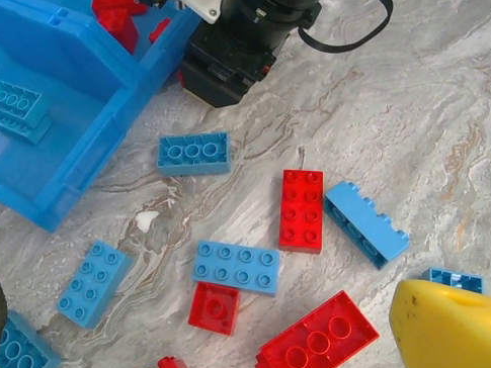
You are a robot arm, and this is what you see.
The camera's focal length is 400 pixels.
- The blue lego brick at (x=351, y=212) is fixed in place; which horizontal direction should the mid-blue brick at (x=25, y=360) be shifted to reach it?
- right
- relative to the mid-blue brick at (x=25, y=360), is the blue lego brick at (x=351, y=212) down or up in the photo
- up
